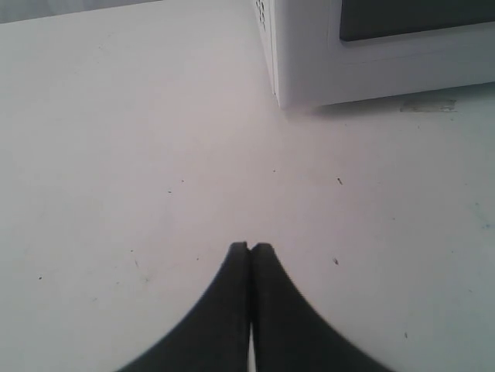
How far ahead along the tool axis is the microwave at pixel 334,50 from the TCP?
9.4 inches in the pointing direction.
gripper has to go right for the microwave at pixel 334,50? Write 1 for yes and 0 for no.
1
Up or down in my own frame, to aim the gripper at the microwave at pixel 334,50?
Move the gripper up.
